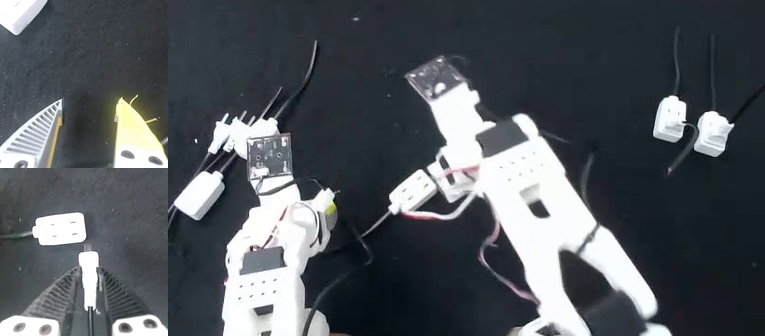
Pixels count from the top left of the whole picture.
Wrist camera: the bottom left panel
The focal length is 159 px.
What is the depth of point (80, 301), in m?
0.199
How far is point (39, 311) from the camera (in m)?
0.081
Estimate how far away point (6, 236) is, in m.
0.184
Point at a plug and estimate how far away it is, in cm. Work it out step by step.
Location: (89, 260)
Opposite edges: (88, 245), (88, 307)
Apparent size = 307 − 245 = 62 px
Actual size ≈ 4.8 cm
Depth = focal length × actual size / apparent size = 159 × 4.8 / 62 = 12.3 cm
